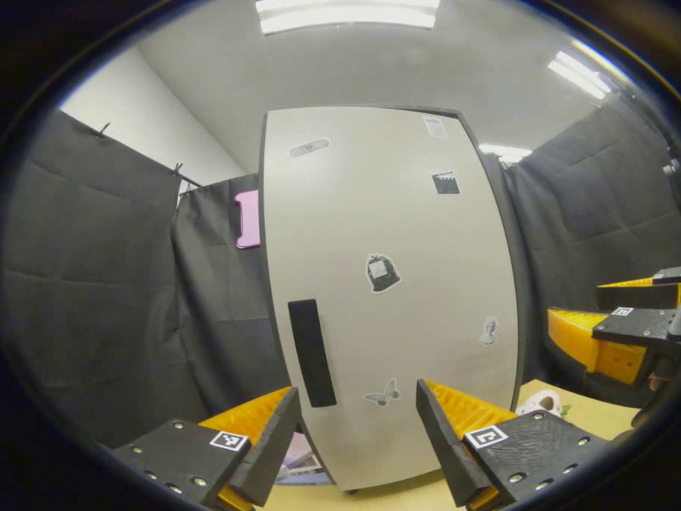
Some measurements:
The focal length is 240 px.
Measured from the camera, pixel <179, 147> is 1534 mm away.
Measured from the camera, pixel <169, 346> is 760 mm away.
Measured from the camera, pixel <215, 390> is 806 mm away.
Measured from the camera, pixel <208, 290> is 951 mm away.
Measured from the camera, pixel <164, 297> is 846 mm away.
